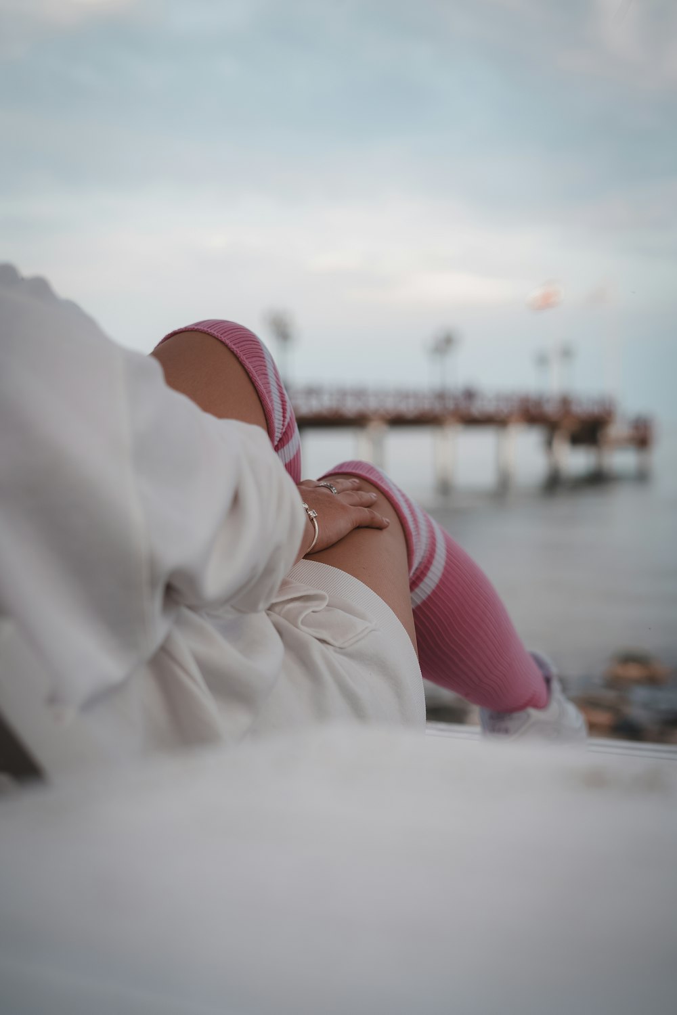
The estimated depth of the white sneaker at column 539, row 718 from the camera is 1.04 m.
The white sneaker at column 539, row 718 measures 0.10 m across.
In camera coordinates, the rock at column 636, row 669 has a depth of 3.81 m.
